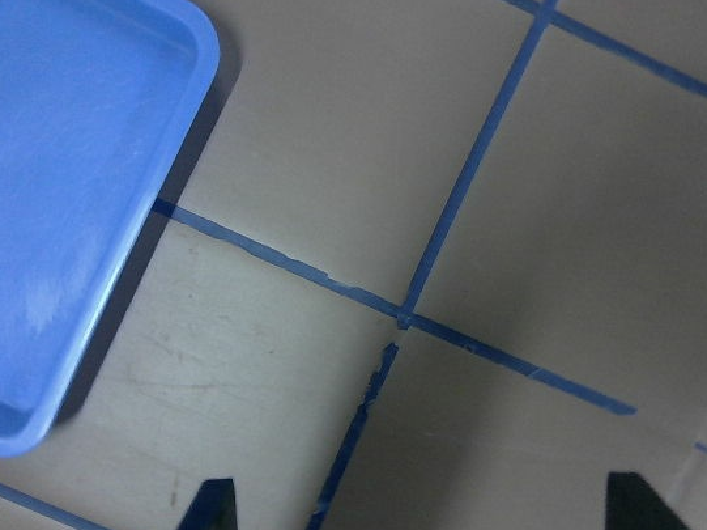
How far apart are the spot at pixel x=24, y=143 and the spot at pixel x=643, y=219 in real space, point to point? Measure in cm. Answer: 45.8
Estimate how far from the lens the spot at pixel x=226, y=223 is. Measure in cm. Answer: 45.1
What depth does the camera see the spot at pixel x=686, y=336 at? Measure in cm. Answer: 44.1
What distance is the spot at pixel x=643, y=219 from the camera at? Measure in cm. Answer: 43.7
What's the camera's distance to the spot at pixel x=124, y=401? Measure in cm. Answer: 46.3
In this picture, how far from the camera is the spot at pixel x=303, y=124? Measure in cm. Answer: 44.3
